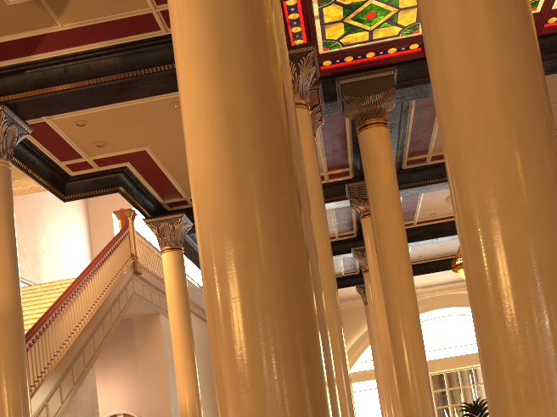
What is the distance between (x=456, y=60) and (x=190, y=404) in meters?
9.52

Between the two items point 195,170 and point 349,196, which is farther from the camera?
point 349,196

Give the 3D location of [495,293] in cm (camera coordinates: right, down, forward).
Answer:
(64, 25, 215)

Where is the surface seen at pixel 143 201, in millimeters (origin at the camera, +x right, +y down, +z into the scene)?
(-2082, -91, 11707)

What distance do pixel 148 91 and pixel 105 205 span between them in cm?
1877

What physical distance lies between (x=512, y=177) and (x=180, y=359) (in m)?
9.64

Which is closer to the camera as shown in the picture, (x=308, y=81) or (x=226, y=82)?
(x=226, y=82)

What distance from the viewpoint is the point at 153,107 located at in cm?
909

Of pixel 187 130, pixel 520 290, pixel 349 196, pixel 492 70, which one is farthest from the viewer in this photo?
pixel 349 196

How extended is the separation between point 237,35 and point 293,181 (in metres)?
0.49

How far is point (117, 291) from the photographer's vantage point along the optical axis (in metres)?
15.1

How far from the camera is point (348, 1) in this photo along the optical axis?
7.57m

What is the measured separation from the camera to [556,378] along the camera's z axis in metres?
2.01

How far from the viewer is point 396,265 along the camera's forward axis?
7829 millimetres

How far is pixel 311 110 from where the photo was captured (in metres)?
8.35

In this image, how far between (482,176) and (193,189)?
0.90 meters

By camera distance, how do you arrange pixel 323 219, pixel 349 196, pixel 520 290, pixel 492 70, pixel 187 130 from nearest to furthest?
pixel 520 290 → pixel 492 70 → pixel 187 130 → pixel 323 219 → pixel 349 196

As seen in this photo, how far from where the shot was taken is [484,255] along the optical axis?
2193 mm

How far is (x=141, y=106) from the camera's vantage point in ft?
29.6

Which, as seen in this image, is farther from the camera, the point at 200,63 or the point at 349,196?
the point at 349,196

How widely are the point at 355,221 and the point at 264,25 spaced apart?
12.4 m

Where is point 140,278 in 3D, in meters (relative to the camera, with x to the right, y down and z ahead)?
(-3.16, 1.63, 17.17)

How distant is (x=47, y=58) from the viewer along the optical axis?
778 cm
